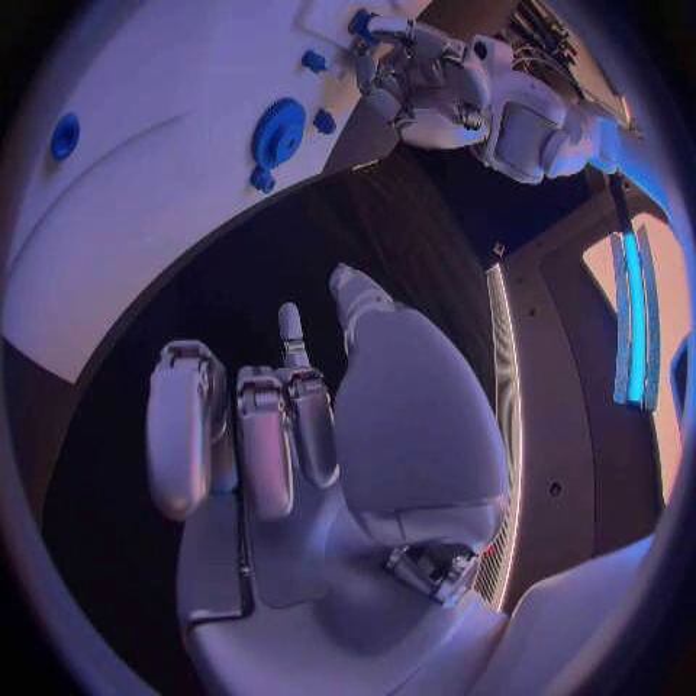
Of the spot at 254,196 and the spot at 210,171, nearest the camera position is the spot at 210,171.
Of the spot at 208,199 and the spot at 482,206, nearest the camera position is the spot at 208,199.
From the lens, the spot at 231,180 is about 0.140m away.
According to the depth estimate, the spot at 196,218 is 0.133m from the camera.
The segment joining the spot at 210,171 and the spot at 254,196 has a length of 0.086m.
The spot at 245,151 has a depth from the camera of 0.127m.
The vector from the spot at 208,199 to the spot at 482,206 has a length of 2.778m.
